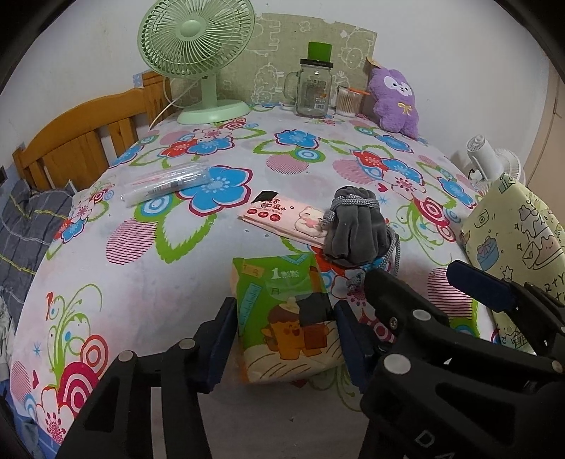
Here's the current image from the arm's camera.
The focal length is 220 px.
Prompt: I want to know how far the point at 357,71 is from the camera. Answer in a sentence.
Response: Seen from the camera, the point at 357,71 lies at a depth of 43.8 cm.

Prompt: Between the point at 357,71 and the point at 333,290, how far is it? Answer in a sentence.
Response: The Euclidean distance from the point at 333,290 to the point at 357,71 measures 62.4 cm.

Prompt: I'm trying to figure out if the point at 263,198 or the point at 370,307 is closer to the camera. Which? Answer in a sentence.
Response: From the camera's viewpoint, the closer of the point at 263,198 and the point at 370,307 is the point at 370,307.

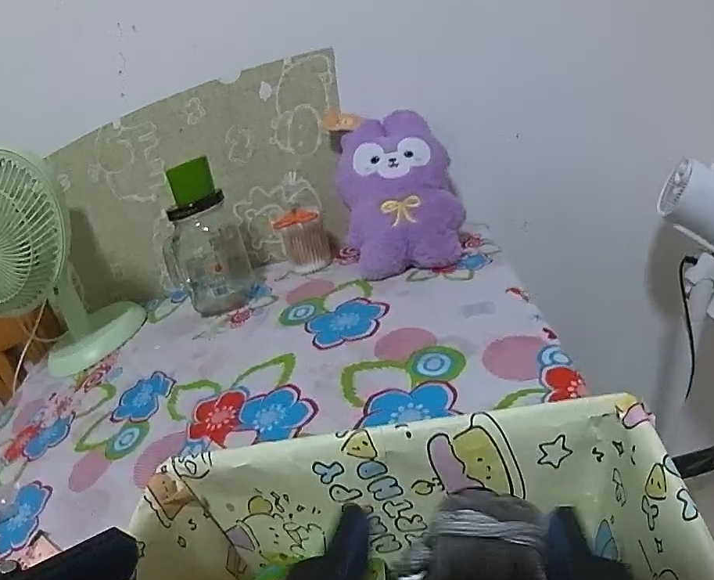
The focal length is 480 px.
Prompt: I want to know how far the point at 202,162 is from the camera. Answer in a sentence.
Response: Seen from the camera, the point at 202,162 lies at a depth of 53.3 cm.

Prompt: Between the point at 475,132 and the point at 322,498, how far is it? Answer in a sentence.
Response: The Euclidean distance from the point at 322,498 to the point at 475,132 measures 57.0 cm.

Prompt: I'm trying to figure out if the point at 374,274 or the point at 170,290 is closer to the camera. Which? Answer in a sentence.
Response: From the camera's viewpoint, the closer of the point at 374,274 and the point at 170,290 is the point at 374,274.

